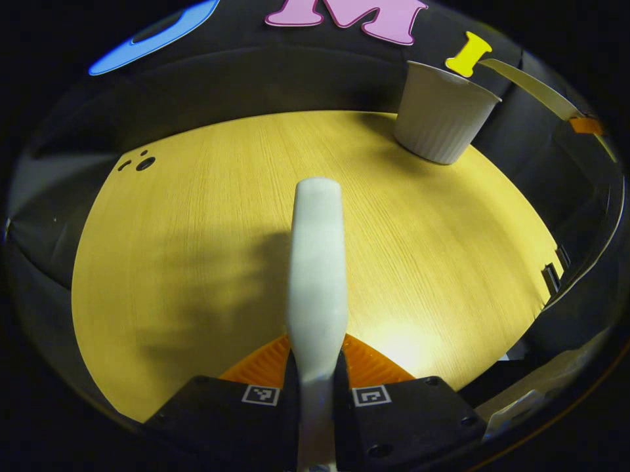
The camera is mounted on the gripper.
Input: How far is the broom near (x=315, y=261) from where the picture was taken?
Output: 10.9 cm.
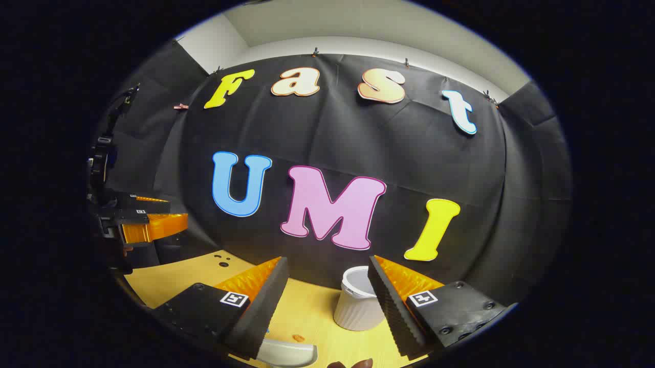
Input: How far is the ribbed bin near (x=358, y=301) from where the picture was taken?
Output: 35.6 cm.
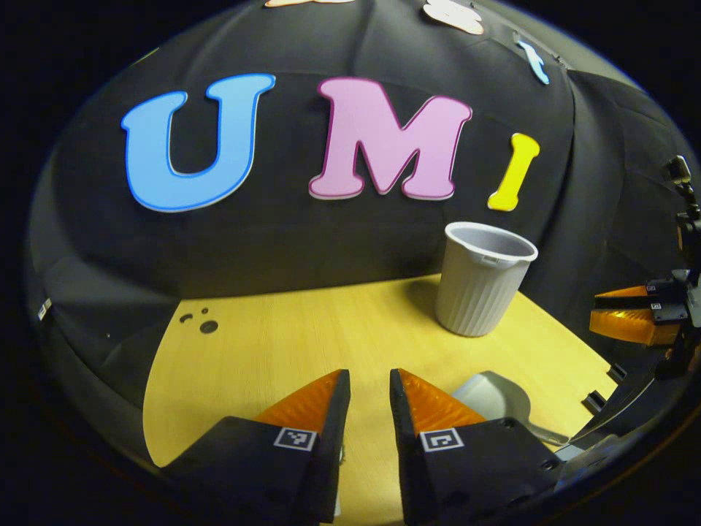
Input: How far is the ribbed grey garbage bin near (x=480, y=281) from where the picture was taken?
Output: 32.5 cm.
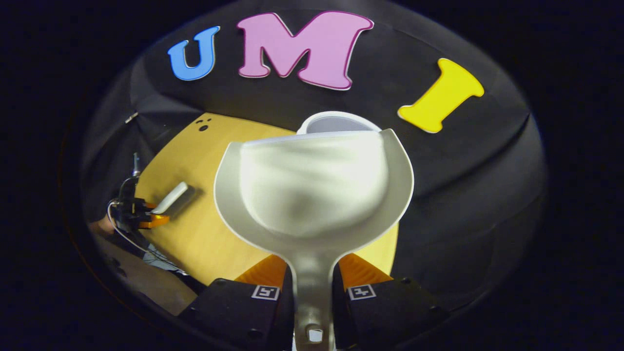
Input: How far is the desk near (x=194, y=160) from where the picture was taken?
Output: 44.2 cm.
